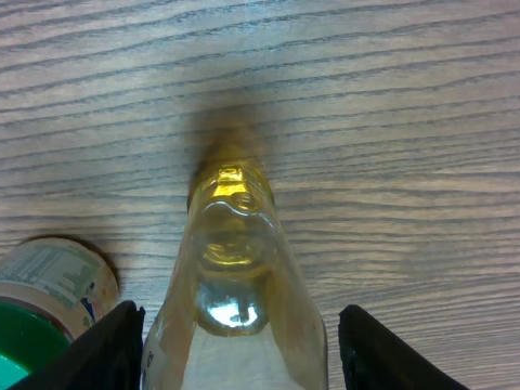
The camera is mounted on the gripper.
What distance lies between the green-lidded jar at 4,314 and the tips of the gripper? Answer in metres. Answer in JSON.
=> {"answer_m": 0.098}
